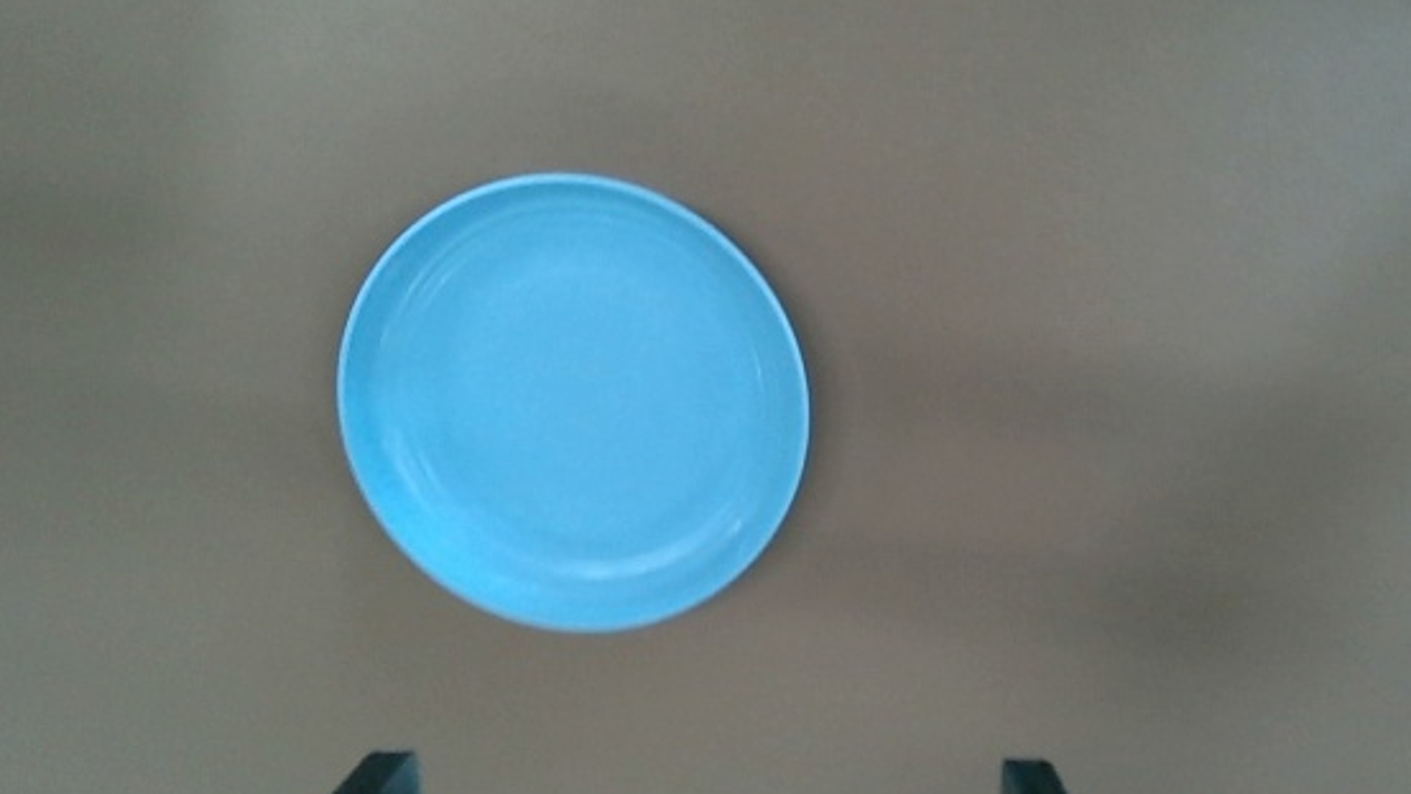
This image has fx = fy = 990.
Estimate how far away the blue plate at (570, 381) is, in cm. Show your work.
True span ≈ 20.2 cm
Edge pixels: (340, 402), (807, 402)
Span in the image = 807 - 340 = 467 px
Distance = focal length × true span / span in the image = 990 × 20.2 / 467 = 42.8 cm
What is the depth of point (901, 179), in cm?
41.2
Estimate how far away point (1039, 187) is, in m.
0.41
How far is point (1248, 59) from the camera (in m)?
0.40
